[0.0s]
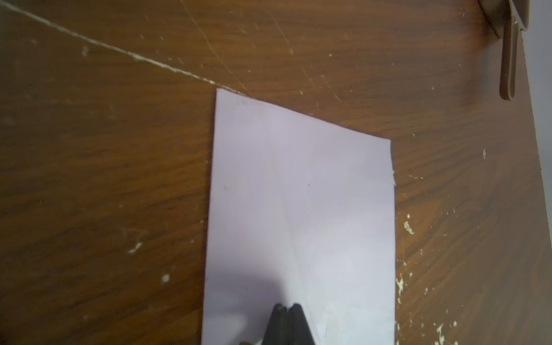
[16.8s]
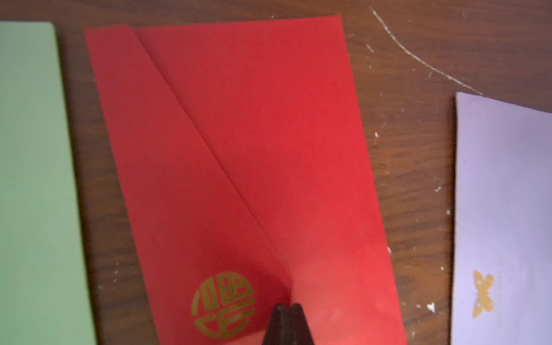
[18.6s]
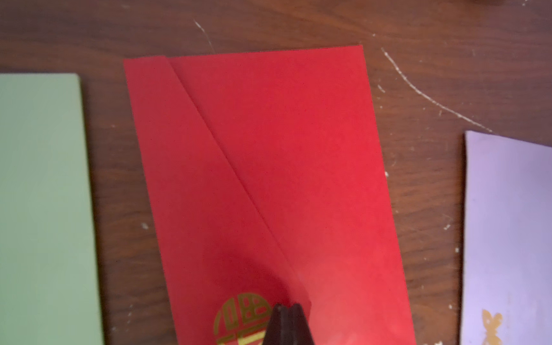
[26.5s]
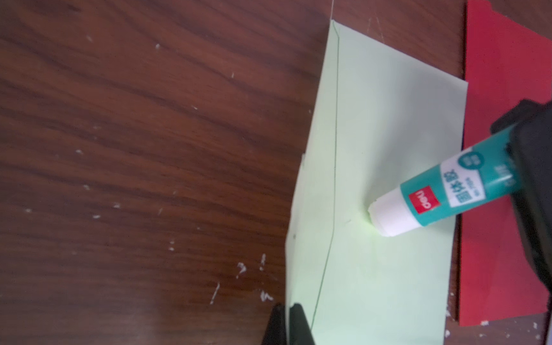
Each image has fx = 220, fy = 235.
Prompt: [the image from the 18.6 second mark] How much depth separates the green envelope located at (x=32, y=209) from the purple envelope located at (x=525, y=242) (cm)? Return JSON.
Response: {"value_cm": 4.6}

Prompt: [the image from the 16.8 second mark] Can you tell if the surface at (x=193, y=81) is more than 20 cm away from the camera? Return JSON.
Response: {"value": false}

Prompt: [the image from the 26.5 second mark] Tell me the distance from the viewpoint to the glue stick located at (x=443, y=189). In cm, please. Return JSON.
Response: {"value_cm": 9.2}

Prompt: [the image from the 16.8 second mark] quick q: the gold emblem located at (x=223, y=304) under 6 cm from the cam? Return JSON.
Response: {"value": false}

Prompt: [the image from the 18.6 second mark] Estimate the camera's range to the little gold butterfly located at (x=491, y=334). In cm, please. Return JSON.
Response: {"value_cm": 11.6}

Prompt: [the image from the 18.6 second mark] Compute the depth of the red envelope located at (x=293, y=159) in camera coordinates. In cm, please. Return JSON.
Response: {"value_cm": 10.0}

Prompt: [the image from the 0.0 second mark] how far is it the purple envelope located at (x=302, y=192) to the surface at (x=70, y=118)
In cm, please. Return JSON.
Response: {"value_cm": 8.9}

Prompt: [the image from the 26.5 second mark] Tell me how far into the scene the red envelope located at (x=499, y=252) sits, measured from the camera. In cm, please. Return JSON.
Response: {"value_cm": 15.5}

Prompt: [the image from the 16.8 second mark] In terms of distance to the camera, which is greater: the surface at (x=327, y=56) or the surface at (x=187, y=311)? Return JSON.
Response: {"value": "surface at (x=327, y=56)"}

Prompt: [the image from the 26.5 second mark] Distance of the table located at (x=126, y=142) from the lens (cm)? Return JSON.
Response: {"value_cm": 9.5}

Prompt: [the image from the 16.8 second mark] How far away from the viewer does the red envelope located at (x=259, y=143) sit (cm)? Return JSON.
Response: {"value_cm": 9.8}

